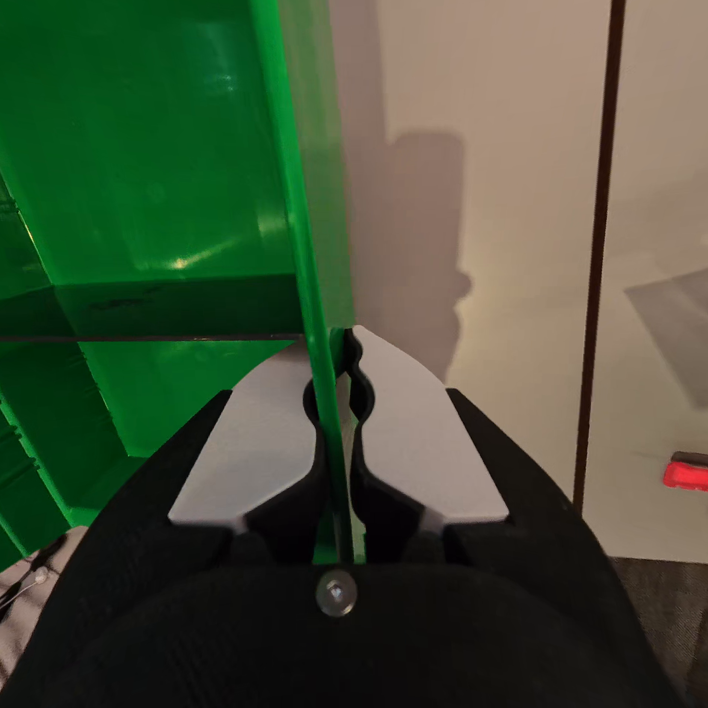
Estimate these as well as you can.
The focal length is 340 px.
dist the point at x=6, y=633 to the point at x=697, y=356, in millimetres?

Looks like 767 mm.

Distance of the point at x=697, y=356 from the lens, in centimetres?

Approximately 27.4 cm.

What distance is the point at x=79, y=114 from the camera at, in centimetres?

Depth: 14.7 cm.

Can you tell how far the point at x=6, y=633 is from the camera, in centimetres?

The point at x=6, y=633 sits about 39.8 cm away.

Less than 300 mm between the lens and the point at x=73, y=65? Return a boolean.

True

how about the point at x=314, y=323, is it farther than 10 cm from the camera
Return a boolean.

False

